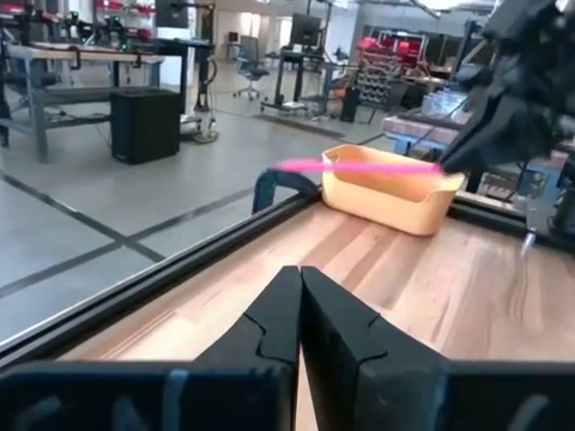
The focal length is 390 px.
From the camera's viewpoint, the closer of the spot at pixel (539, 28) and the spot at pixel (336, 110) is the spot at pixel (539, 28).
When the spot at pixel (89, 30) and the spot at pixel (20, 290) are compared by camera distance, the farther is the spot at pixel (89, 30).
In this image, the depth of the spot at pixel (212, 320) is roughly 336 millimetres.
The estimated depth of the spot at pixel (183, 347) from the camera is 300 millimetres.
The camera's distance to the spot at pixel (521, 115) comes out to 319 millimetres.
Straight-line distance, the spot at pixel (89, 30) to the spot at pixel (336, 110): 2902 millimetres.
